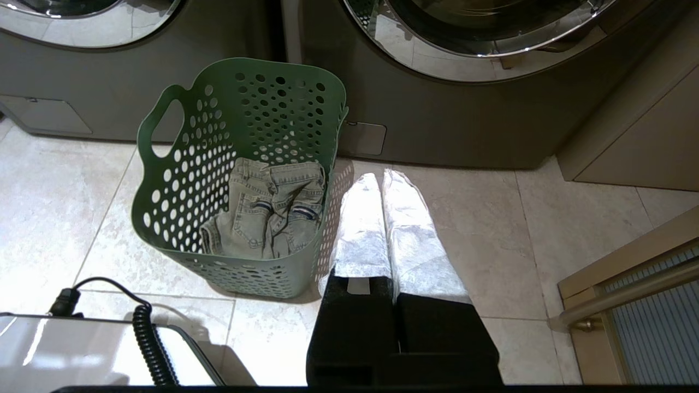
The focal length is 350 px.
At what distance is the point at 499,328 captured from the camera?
29.41 inches

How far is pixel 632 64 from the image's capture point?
0.64m

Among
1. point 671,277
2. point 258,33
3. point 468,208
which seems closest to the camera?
point 671,277

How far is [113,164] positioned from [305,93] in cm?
56.5

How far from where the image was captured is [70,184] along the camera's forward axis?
0.84 metres

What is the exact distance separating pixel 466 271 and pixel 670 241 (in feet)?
1.20

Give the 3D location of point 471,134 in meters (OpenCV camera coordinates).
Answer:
(0.275, -0.143, 0.804)

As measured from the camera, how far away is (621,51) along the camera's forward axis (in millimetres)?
608

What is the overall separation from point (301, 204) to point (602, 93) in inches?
26.05

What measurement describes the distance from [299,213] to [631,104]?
0.73 meters

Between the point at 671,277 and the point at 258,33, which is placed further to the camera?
the point at 258,33

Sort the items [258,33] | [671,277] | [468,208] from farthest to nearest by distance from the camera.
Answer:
[468,208] → [258,33] → [671,277]

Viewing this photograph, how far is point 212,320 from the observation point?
0.71 meters

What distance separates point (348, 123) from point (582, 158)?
0.59 metres

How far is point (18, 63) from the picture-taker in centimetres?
68.3

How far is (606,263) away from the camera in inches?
26.08

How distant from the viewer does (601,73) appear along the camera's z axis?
2.138ft

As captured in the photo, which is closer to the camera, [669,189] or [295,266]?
[295,266]

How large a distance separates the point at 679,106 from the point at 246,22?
2.725 feet

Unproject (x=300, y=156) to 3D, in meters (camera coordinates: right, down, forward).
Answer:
(-0.117, -0.094, 0.813)

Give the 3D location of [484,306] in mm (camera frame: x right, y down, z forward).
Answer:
(290, 238, 768)

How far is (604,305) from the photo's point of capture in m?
0.58
